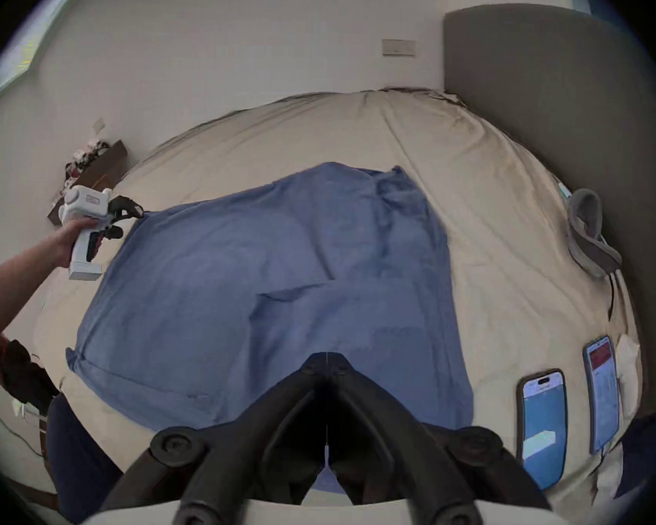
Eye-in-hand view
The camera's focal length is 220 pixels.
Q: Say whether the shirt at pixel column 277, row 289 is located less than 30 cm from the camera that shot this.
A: Yep.
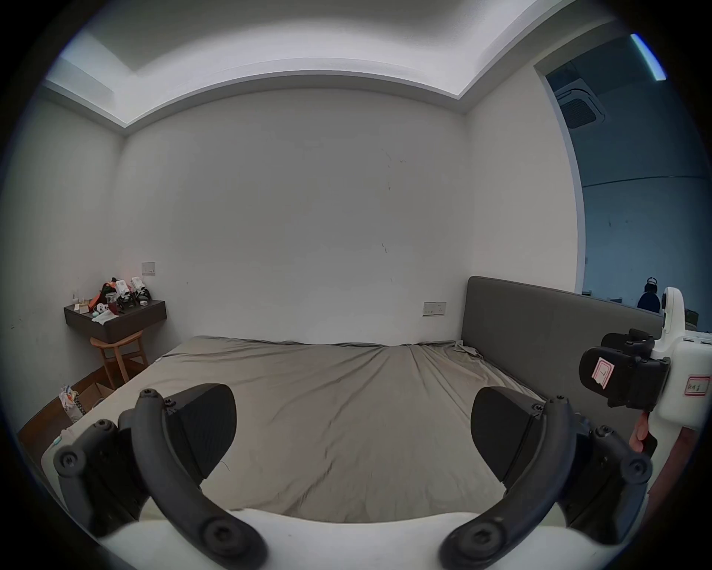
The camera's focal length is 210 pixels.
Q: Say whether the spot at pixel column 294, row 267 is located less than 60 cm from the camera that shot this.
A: Nope.
